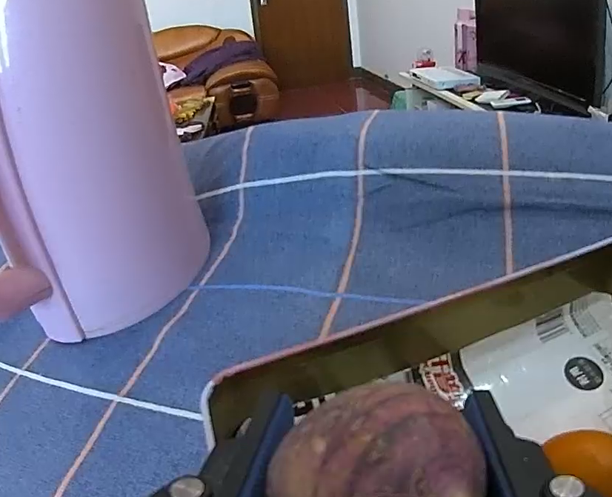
- Estimate how far the point at 34,442 lies from the point at 287,47 in the physical scene. Use meters. Leave out the unit.
= 4.13
- Could you figure out which of the point at 515,58 and the point at 436,83 is farther away?
= point at 436,83
- Tell me how far into the scene the point at 287,47 sits, measured from the camera. Use meters. Leave out the unit.
= 3.84
- What's the distance from my viewpoint to the point at 275,118 in meters? Leave out the unit.
= 3.13
- Verify: the point at 140,27 has smaller depth from the camera than the point at 34,442.
= No
- Let me know the depth of the point at 68,75. Use meters. Leave out the unit.
= 0.19
